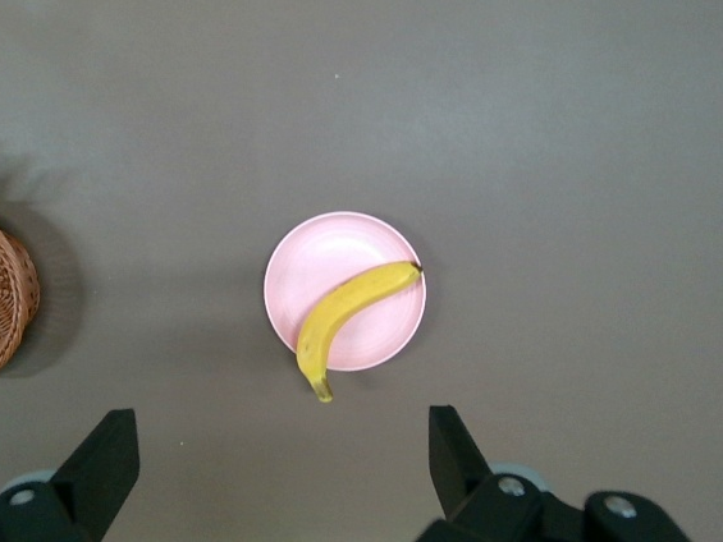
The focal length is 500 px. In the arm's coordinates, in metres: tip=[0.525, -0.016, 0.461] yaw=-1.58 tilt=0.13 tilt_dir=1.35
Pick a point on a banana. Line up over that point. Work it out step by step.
Banana: at (369, 286)
Spot straight below the gripper: (351, 252)
Offset right in the image ≈ 0.021 m
Offset up in the image ≈ -0.038 m
Image right, in the arm's axes = (cos(yaw), sin(yaw)) = (cos(-1.58), sin(-1.58)) = (-0.009, -1.000)
Image up, in the arm's axes = (-sin(yaw), cos(yaw)) = (1.000, -0.009)
Move = offset right * image right + offset up * image up = 0.021 * (-0.009, -1.000) + (-0.038) * (1.000, -0.009) = (-0.038, -0.021) m
New position = tip + move = (0.525, -0.016) + (-0.038, -0.021) = (0.487, -0.037) m
Length of the move = sqrt((-0.038)^2 + (-0.021)^2) = 0.043 m
Lined up before the move (within 0.02 m)? 0.043 >= 0.02, so no
